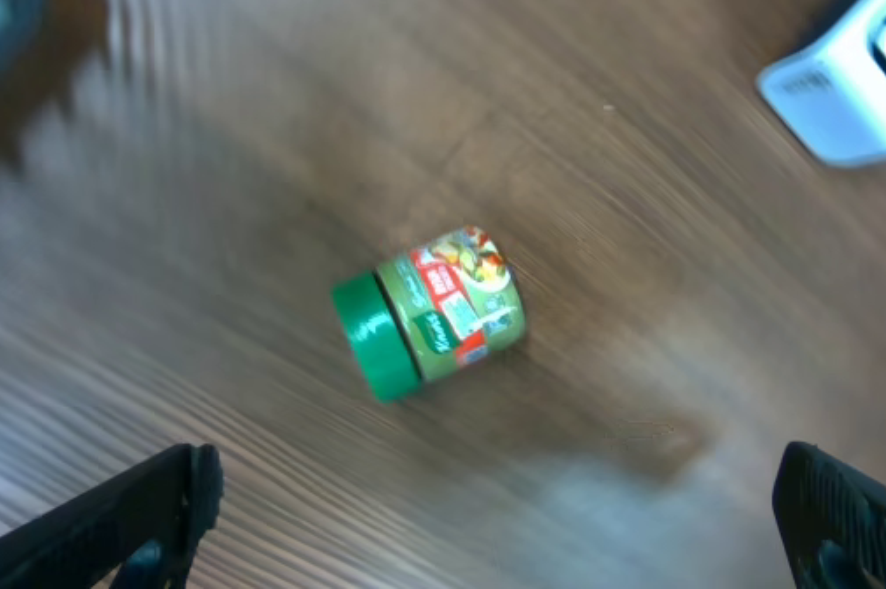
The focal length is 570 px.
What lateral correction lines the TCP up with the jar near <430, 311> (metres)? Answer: Just about 0.028 m left.
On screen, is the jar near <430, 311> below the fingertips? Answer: No.
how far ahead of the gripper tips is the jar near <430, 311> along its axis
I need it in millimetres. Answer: That'd be 160 mm.
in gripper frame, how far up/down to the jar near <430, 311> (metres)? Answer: Go 0.060 m down.
